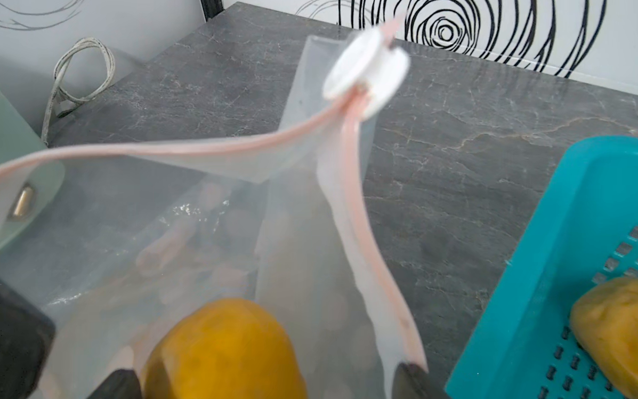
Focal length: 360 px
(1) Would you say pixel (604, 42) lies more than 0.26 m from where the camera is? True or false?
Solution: True
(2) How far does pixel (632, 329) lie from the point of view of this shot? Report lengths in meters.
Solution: Maybe 0.227 m.
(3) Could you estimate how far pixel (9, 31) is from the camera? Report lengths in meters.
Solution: 0.412 m or so.
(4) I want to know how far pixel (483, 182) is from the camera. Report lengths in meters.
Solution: Somewhere near 0.357 m.
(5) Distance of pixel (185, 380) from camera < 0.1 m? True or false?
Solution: True
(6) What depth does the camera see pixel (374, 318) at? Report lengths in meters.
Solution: Estimated at 0.125 m.
